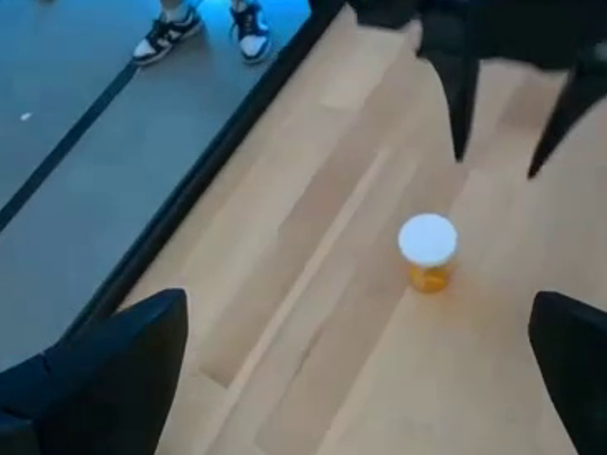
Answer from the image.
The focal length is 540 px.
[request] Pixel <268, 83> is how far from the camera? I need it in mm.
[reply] 618
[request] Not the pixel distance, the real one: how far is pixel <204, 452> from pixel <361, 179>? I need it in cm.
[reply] 29.2
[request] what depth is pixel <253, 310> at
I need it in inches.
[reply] 19.6
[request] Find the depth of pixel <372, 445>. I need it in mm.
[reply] 417
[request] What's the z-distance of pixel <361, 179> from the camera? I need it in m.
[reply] 0.544
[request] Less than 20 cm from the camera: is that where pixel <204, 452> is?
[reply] no
